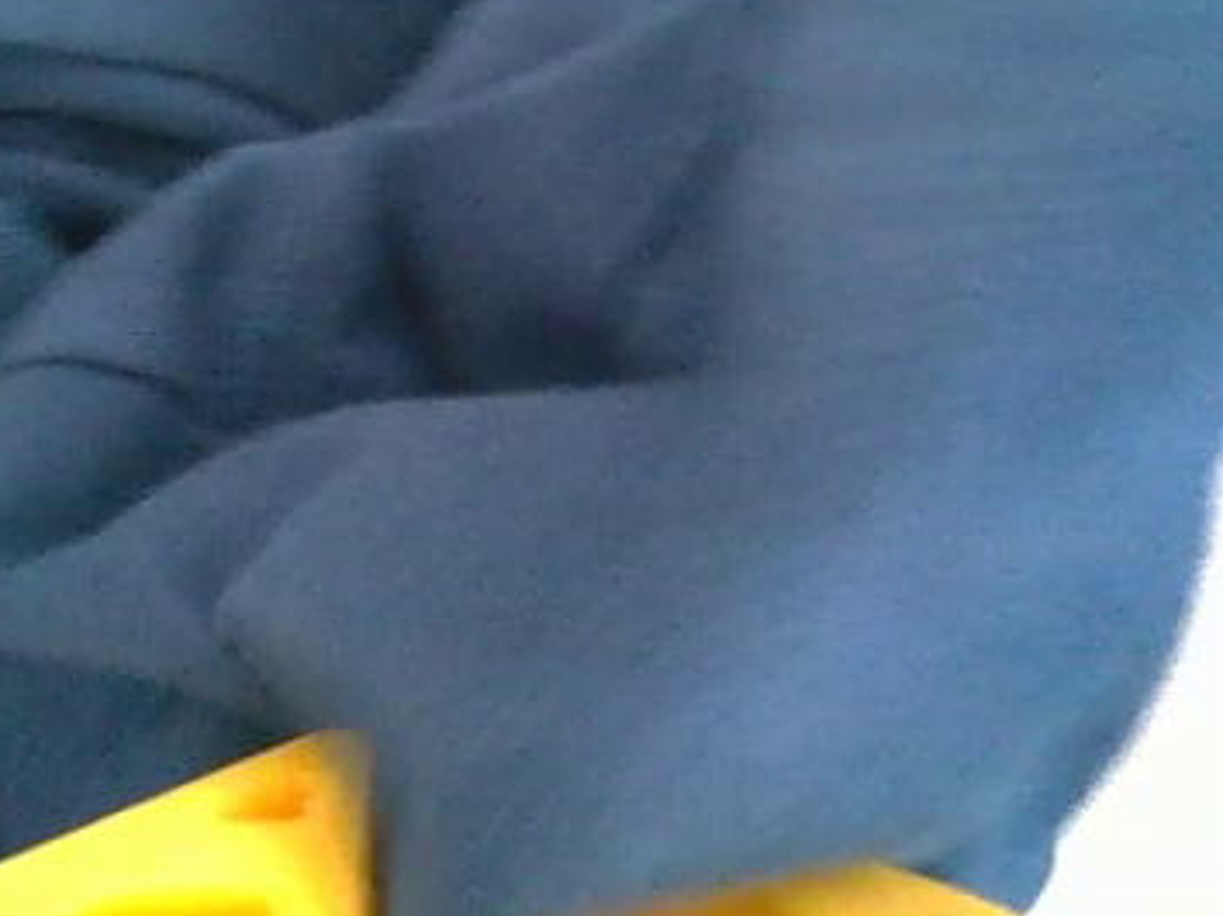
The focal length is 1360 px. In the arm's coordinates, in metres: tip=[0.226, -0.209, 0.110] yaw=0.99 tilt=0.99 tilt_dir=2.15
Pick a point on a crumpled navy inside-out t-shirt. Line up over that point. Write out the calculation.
Crumpled navy inside-out t-shirt: at (364, 150)
Going straight down, the gripper lands at: (423, 805)
Offset right in the image ~ 0.008 m (measured in the arm's xy plane; from this camera angle, the point appears left of the landing spot)
Offset up in the image ~ 0.066 m
Image right, in the arm's axes = (cos(yaw), sin(yaw)) = (cos(0.99), sin(0.99)) = (0.549, 0.836)
Image up, in the arm's axes = (-sin(yaw), cos(yaw)) = (-0.836, 0.549)
Move = offset right * image right + offset up * image up = 0.008 * (0.549, 0.836) + 0.066 * (-0.836, 0.549) = (-0.051, 0.043) m
Target = tip + move = (0.226, -0.209) + (-0.051, 0.043) = (0.175, -0.166) m
Distance to move = sqrt((-0.051)**2 + 0.043**2) = 0.067 m
Lined up before the move (within 0.02 m)? 0.067 >= 0.02, so no
